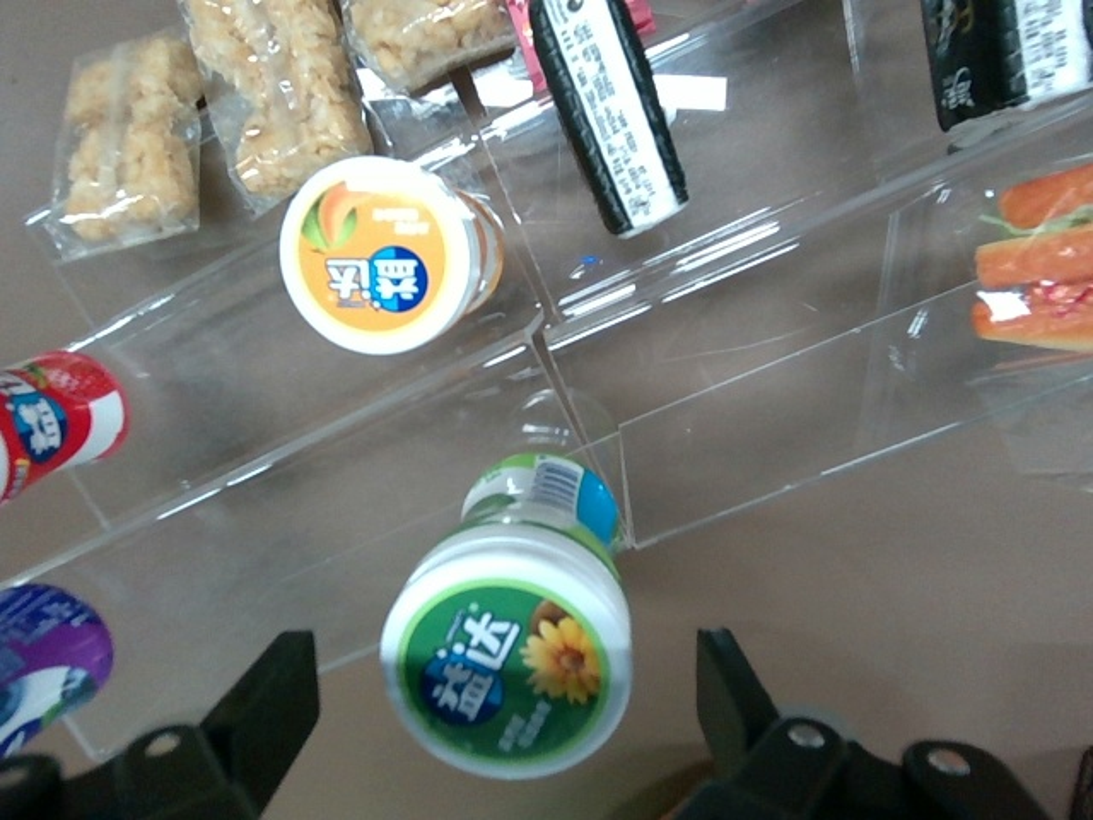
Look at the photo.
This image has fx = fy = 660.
Question: I want to know how far the white round lid near (508,665) is from the orange gum bottle near (386,255). Give it in inches.
Answer: 4.4in

Question: What's the minimum gripper opening that fits around the white round lid near (508,665), in inches?
Answer: 2.1in

Question: How far away does the orange gum bottle near (386,255) sit from the point where this was shot, in inches?
Answer: 7.2in

